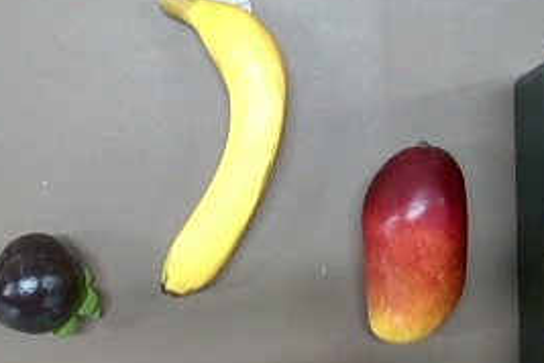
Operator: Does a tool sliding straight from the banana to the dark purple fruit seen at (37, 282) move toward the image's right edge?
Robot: No.
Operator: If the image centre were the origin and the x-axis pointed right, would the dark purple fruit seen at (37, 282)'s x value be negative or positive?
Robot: Negative.
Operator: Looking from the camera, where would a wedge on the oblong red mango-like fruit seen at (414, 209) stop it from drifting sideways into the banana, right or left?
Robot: Left.
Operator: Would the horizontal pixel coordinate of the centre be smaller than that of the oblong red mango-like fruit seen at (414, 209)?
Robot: Yes.
